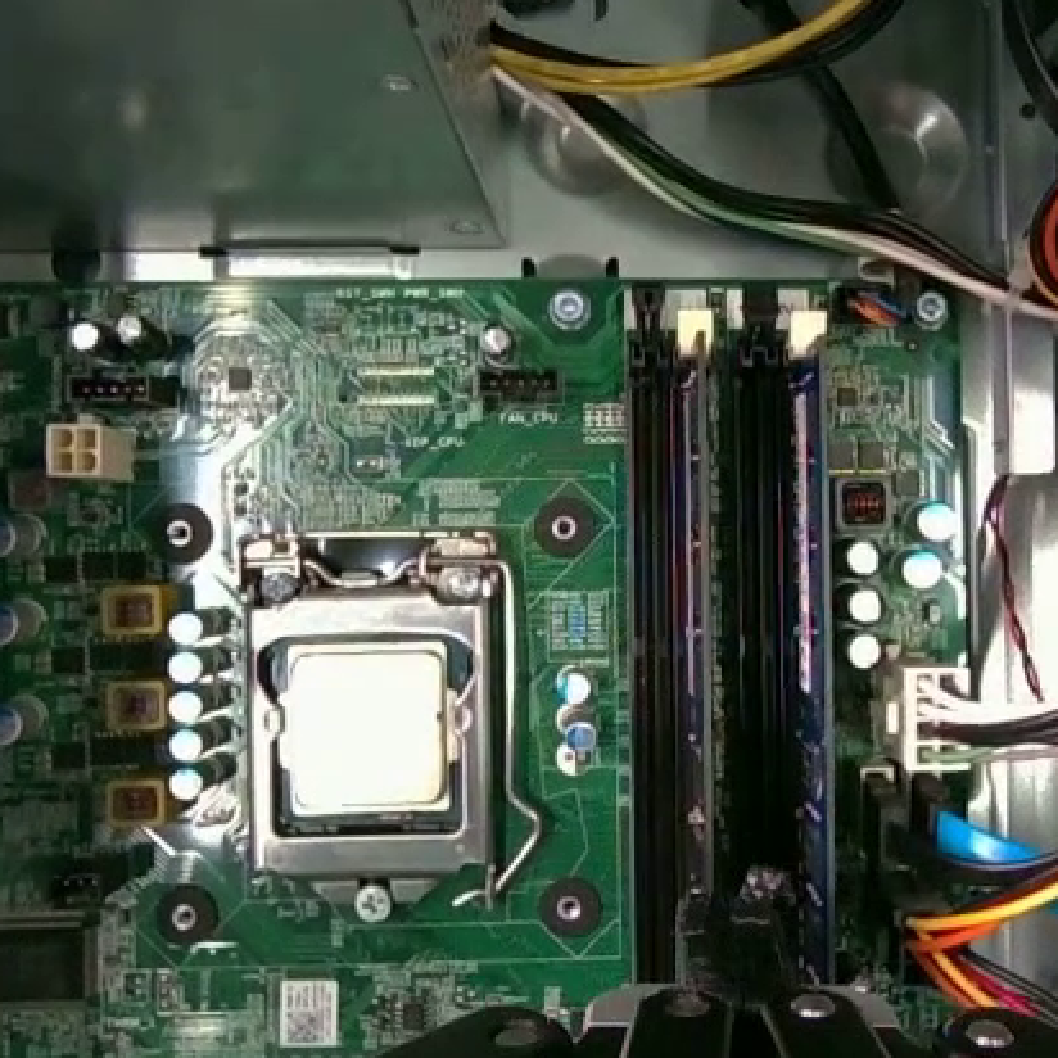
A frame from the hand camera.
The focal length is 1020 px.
With the camera unmoved, the horizontal direction the processor socket must move in to be centred is right.
Horizontal centring requires the green motherboard at pixel column 365, row 422 to move toward the right.
Vertical direction in the photo, the green motherboard at pixel column 365, row 422 to the processor socket: down.
